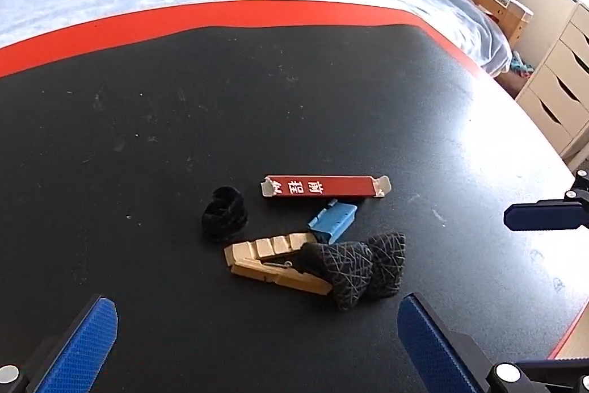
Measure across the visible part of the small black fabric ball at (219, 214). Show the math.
Actual span ≈ 2.6 cm
Endpoints: (206, 207), (245, 227)
Span in pixels = √((245 - 206)² + (227 - 207)²) = 44 px
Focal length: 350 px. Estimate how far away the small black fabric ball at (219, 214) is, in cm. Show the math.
Distance = focal length · actual span / span in pixels = 350 · 2.6 / 44 = 20.7 cm
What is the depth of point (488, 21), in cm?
70.1
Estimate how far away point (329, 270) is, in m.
0.180
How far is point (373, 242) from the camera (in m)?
0.189
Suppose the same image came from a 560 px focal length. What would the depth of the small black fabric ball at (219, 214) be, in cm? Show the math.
Distance = focal length · actual span / span in pixels = 560 · 2.6 / 44 = 33.1 cm
